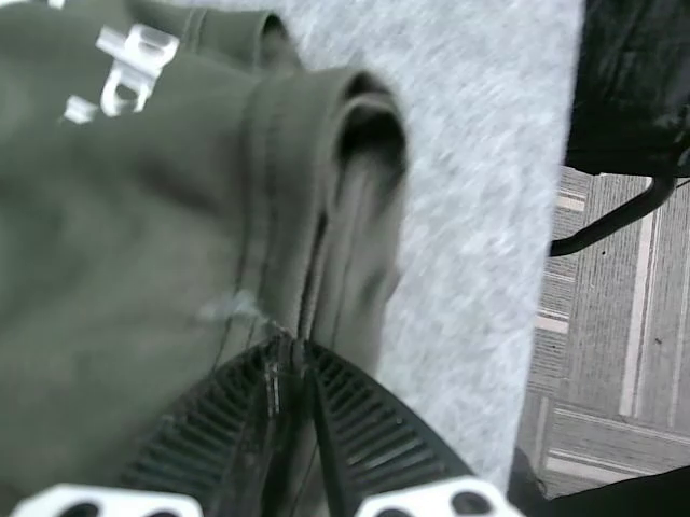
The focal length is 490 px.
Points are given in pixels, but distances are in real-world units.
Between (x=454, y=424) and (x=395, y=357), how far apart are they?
3.0cm

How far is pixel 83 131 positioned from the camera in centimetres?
13.4

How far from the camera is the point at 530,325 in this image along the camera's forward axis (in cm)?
17.0

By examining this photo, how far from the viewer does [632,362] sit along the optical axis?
41.27 inches

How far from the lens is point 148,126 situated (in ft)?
0.435

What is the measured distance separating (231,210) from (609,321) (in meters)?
1.110

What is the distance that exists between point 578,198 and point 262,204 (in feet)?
3.467

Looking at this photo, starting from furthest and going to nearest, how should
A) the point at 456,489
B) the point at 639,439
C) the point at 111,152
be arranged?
the point at 639,439, the point at 111,152, the point at 456,489

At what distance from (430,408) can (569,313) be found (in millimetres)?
994

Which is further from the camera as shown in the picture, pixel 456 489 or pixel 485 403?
pixel 485 403

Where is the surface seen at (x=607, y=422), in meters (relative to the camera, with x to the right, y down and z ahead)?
(0.565, 0.352, 1.030)

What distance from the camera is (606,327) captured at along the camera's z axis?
104.8 cm

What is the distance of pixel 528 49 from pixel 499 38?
11mm

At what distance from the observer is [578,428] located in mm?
1021

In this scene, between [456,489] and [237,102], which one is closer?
[456,489]

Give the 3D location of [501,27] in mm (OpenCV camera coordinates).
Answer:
(58, -80, 174)

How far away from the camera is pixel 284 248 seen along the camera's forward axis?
0.435ft

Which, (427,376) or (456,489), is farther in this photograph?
(427,376)

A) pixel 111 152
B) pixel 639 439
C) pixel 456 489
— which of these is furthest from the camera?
pixel 639 439

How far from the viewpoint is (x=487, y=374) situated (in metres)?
0.166

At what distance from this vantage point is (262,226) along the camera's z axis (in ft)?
0.441

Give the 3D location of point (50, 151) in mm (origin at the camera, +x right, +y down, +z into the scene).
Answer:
(-78, -28, 134)

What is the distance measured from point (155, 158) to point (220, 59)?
0.150 ft
